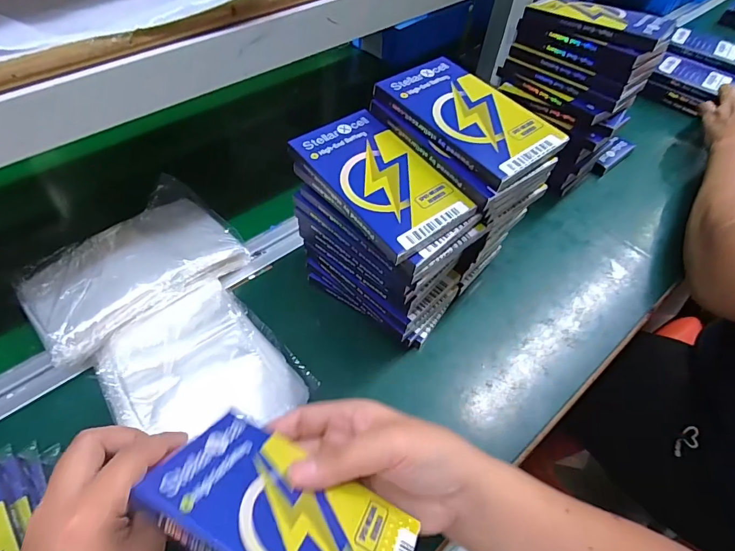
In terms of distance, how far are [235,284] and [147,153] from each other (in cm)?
30.8

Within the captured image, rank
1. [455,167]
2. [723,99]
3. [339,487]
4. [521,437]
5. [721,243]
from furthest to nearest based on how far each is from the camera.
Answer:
[723,99], [721,243], [521,437], [455,167], [339,487]

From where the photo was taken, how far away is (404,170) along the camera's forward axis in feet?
1.034

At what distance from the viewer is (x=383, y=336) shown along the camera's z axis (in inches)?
16.13

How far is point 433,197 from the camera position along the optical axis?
30.3 centimetres

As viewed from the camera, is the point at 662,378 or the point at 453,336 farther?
the point at 662,378

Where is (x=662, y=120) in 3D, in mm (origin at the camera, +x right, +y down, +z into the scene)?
(451, -237, 644)

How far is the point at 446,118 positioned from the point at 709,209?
0.322 meters

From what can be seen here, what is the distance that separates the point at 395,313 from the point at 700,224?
33.9 cm

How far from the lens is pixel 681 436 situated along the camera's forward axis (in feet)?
1.649

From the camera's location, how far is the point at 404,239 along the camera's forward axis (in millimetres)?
282

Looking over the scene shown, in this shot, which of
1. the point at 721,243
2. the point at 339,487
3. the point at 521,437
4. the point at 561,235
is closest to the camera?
the point at 339,487

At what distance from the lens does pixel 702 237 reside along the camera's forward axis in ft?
1.369

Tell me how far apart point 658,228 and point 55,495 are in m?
0.601

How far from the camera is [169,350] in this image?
0.357 meters

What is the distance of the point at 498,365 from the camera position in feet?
1.282

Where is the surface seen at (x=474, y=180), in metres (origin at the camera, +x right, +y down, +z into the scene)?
(0.076, -0.068, 0.298)

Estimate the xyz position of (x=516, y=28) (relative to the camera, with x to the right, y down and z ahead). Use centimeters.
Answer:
(16.6, -27.4, 46.6)

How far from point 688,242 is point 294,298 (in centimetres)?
41.4

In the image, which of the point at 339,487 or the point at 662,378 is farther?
the point at 662,378

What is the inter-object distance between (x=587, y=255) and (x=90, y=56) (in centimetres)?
49.0

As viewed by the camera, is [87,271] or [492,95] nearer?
[492,95]

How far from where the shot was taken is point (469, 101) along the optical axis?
32.8 centimetres
